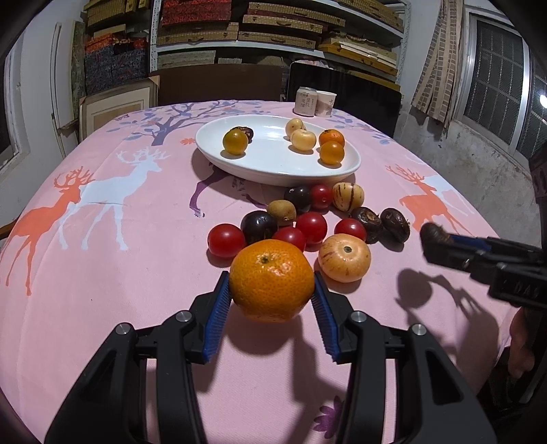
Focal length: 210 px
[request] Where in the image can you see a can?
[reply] x=305, y=101
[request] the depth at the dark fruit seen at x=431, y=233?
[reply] 5.3 in
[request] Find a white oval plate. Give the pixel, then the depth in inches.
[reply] x=269, y=160, 11.8 in
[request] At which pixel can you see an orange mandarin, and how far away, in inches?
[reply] x=271, y=279, 3.8 in
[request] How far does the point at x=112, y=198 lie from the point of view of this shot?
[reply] 8.1 in
